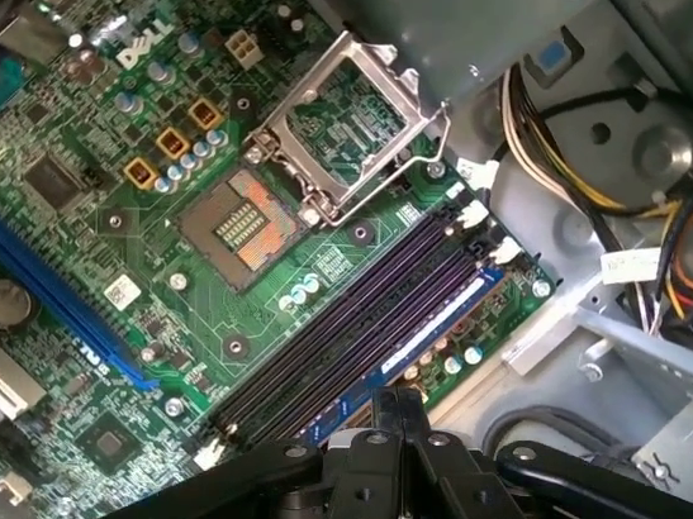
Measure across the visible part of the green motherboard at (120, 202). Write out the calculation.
Physical size ≈ 15.6 cm
Opposite edges: (12, 102), (279, 350)
Apparent size = √((279 − 12)² + (350 − 102)²) = 364 px
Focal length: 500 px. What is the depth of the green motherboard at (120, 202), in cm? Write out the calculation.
Distance = focal length × physical size / apparent size = 500 × 15.6 / 364 = 21.4 cm
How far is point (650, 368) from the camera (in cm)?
20.9
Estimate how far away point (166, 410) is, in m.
0.222
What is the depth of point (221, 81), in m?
0.213
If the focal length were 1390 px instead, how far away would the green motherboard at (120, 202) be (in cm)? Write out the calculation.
Distance = focal length × physical size / apparent size = 1390 × 15.6 / 364 = 59.6 cm
